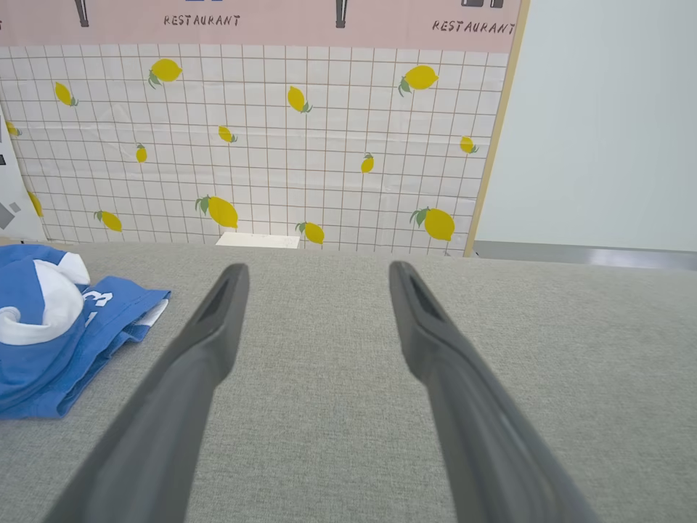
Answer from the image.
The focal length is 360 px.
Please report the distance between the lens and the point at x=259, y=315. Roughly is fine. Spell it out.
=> thirty-two centimetres
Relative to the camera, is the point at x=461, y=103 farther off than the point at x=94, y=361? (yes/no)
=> yes
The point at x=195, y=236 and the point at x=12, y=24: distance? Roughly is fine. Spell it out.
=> sixty-seven centimetres
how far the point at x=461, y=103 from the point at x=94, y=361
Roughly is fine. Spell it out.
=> eighty-six centimetres
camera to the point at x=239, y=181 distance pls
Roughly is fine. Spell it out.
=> ninety centimetres
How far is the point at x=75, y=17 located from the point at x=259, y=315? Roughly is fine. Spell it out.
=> eighty-nine centimetres
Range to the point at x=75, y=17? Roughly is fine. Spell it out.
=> seventy centimetres
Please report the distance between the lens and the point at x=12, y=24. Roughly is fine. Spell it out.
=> sixty-nine centimetres
